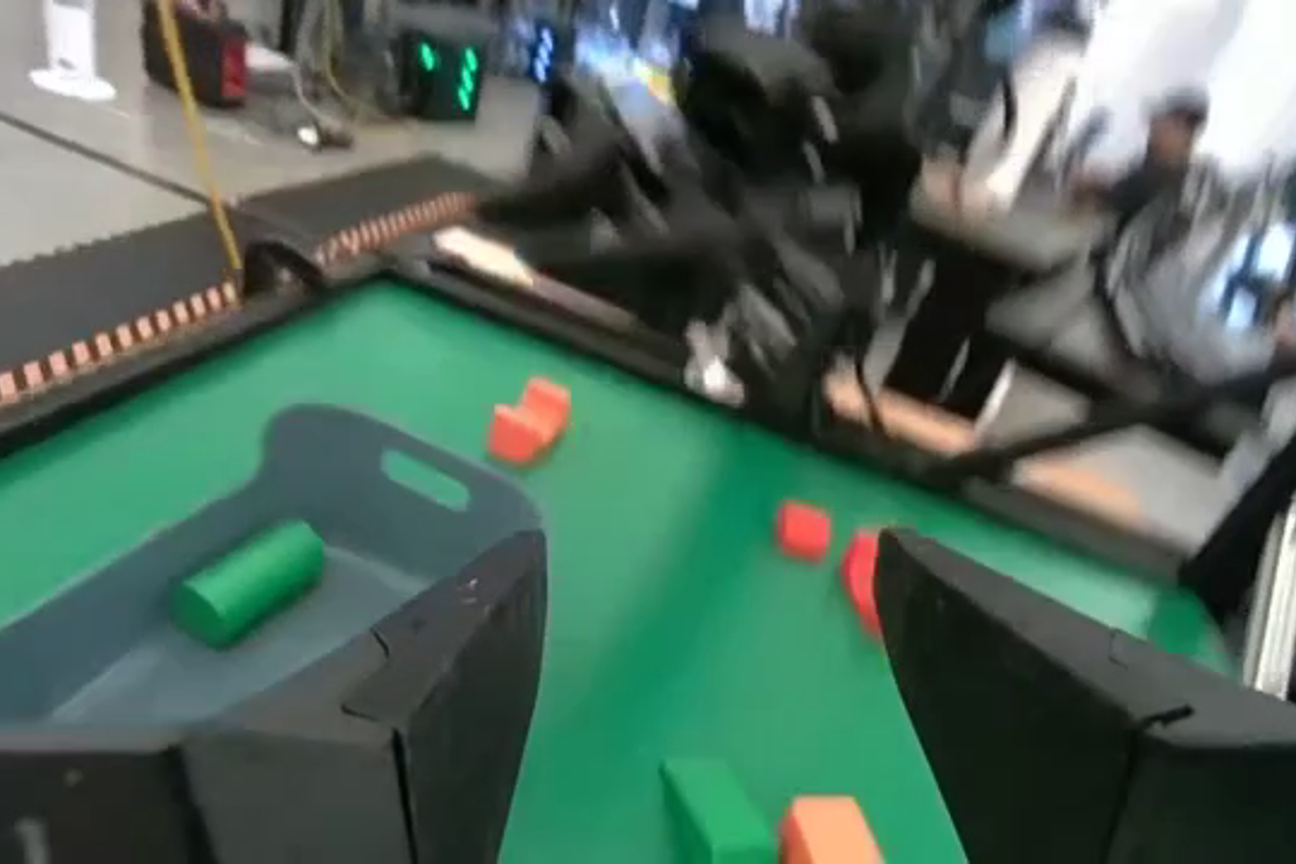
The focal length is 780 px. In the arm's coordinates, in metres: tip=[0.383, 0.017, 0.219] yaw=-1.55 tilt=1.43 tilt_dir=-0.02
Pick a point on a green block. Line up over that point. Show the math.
Green block: at (246, 577)
Spot straight below the gripper: below the image
Offset right in the image ≈ -0.135 m
Offset up in the image ≈ 0.180 m
Image right, in the arm's axes = (cos(yaw), sin(yaw)) = (cos(-1.55), sin(-1.55)) = (0.021, -1.000)
Image up, in the arm's axes = (-sin(yaw), cos(yaw)) = (1.000, 0.021)
Move = offset right × image right + offset up × image up = -0.135 × (0.021, -1.000) + 0.180 × (1.000, 0.021) = (0.177, 0.139) m
Target = tip + move = (0.383, 0.017) + (0.177, 0.139) = (0.560, 0.156) m
Length of the move = √(0.177² + 0.139²) = 0.225 m
Lined up to begin with (within 0.02 m)? 0.225 ≥ 0.02, so no
